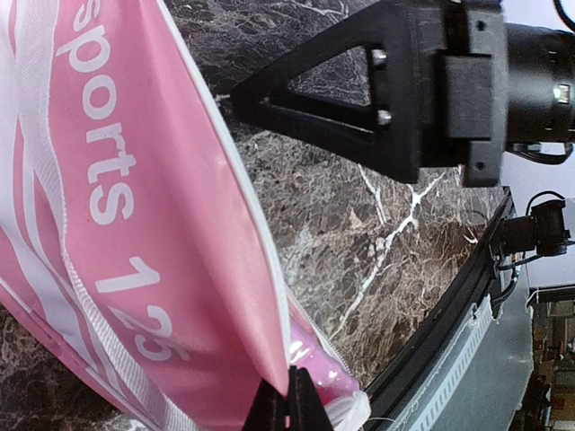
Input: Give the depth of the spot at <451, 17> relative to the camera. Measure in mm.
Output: 72 mm
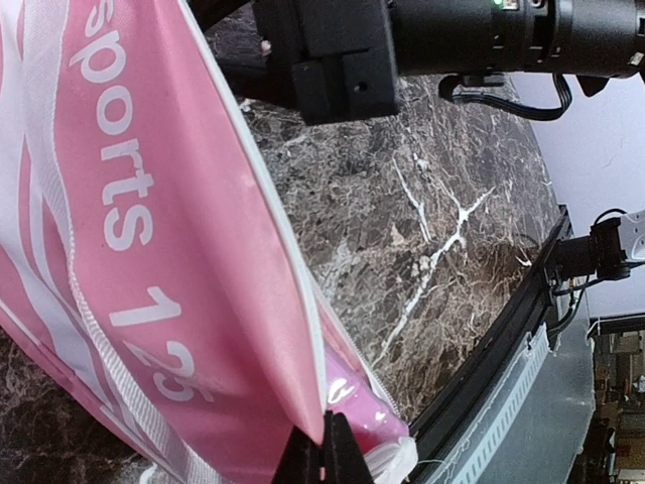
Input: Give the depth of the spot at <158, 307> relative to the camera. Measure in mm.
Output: 84 mm
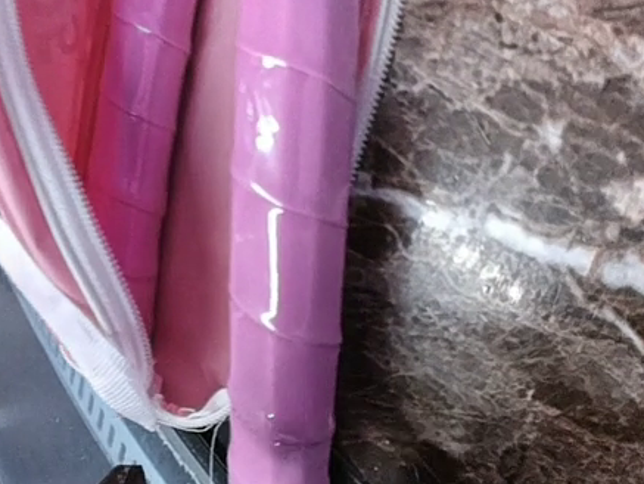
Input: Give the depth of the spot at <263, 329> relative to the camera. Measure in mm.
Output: 104 mm
